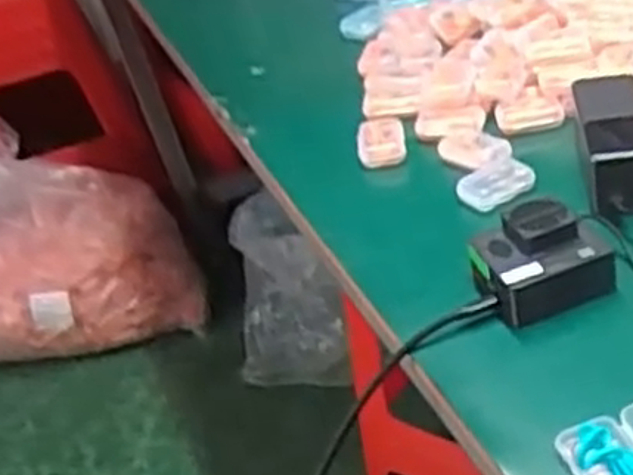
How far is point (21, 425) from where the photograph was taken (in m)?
1.91

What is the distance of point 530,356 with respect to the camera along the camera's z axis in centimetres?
59.1

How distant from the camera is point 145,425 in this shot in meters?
1.85

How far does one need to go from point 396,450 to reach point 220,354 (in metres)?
0.64

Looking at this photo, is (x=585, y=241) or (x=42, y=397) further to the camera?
(x=42, y=397)

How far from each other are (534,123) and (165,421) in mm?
1184

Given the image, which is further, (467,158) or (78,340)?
(78,340)

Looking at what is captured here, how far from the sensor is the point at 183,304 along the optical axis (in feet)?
6.47

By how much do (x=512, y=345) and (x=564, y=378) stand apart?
0.05m

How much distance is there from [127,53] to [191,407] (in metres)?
0.83

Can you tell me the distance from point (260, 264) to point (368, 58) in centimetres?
111.7

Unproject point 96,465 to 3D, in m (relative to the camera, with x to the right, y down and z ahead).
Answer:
(-0.361, 0.394, 1.786)

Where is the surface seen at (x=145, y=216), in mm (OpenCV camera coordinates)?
(-332, -35, 2207)

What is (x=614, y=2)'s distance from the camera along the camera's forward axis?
3.019 feet

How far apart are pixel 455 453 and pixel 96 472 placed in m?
0.70

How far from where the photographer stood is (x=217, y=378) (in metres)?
1.92

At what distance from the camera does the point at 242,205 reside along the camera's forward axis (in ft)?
6.97

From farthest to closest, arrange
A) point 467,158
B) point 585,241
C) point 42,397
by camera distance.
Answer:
point 42,397
point 467,158
point 585,241

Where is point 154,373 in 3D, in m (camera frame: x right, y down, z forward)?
(-0.289, 0.261, 1.952)

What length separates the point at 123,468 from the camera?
1.76 m

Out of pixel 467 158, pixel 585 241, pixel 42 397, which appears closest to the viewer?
pixel 585 241

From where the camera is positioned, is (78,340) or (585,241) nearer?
(585,241)

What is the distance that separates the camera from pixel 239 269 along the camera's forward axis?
7.007ft
